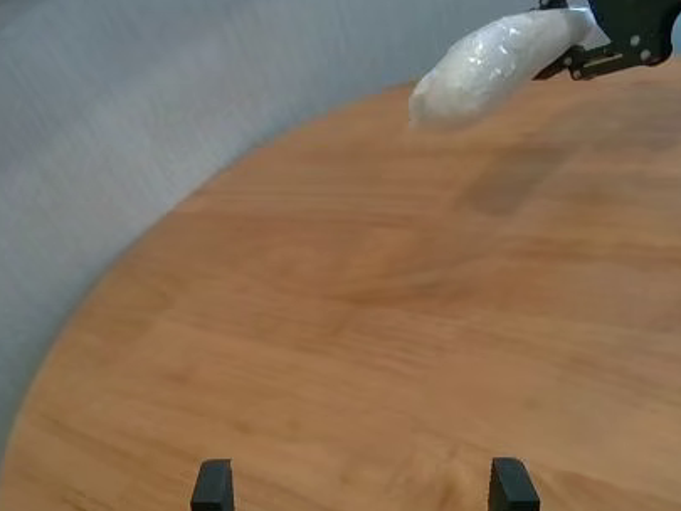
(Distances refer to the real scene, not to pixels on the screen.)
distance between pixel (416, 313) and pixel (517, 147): 7 inches
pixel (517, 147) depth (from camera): 20 inches
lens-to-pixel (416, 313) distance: 16 inches
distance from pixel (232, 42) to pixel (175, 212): 7 inches
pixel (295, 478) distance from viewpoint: 14 inches
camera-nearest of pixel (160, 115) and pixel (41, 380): Pixel (41, 380)
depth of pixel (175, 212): 25 inches
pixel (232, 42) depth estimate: 25 inches
